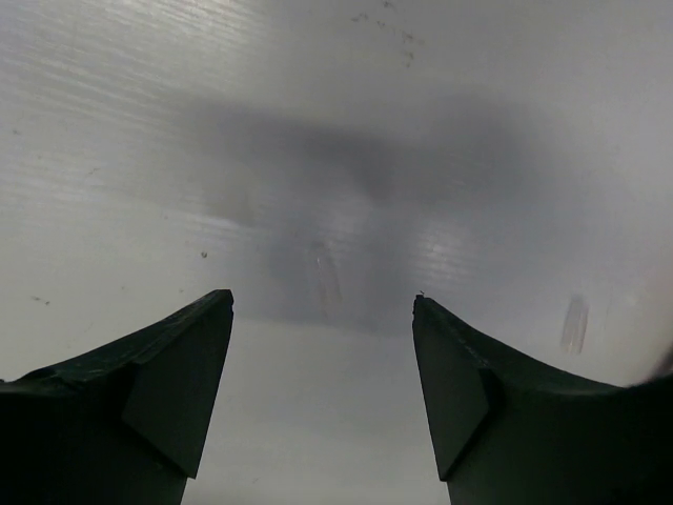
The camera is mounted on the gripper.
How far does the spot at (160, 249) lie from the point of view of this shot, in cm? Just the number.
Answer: 17.5
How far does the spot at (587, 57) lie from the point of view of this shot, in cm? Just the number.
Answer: 15.1
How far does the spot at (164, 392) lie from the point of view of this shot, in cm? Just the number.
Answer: 9.3
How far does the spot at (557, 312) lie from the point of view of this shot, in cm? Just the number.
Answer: 22.0
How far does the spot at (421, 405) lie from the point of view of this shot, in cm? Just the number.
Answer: 25.1
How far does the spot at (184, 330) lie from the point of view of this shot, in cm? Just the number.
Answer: 10.5
